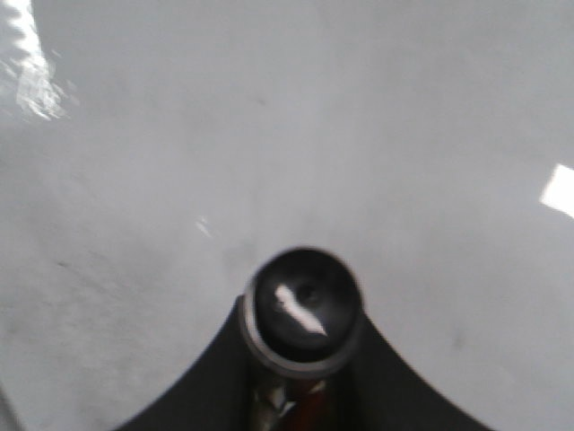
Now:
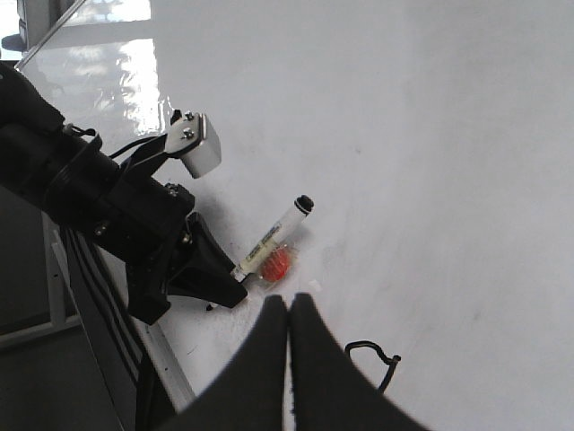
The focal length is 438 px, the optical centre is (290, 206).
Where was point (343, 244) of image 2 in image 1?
[253, 242]
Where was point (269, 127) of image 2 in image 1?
[138, 79]
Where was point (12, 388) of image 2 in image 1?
out of view
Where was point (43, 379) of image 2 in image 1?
out of view
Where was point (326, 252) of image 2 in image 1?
[229, 256]
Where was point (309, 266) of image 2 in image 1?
[205, 279]
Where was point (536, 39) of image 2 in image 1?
out of view
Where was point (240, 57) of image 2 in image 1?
out of view
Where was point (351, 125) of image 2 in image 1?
[253, 66]
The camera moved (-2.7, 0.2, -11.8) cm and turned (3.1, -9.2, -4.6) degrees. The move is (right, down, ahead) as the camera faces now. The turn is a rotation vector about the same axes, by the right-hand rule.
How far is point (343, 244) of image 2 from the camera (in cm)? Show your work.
Same point in image 1: (253, 242)
Lens distortion: small
Corrected for the turn = (253, 242) rotated by (-3.1, 9.2, 4.6) degrees = (320, 266)
Parallax in x = 320 - 343 = -23 px
Pixels from centre = 320 - 290 = 30 px
Depth = (focal length * move right - pixels from centre * move ahead) / parallax = (438 * (-2.7) - 30 * (-11.8)) / (-23) = (-1182.6 - (-354)) / (-23) = -828.6 / (-23) = 36.0 cm
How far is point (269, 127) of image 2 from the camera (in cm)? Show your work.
Same point in image 1: (138, 79)
Lens distortion: small
Corrected for the turn = (138, 79) rotated by (-3.1, 9.2, 4.6) degrees = (224, 100)
Parallax in x = 224 - 269 = -45 px
Pixels from centre = 224 - 290 = -66 px
Depth = (focal length * move right - pixels from centre * move ahead) / parallax = (438 * (-2.7) - (-66) * (-11.8)) / (-45) = (-1182.6 - 778.8) / (-45) = -1961.4 / (-45) = 43.6 cm
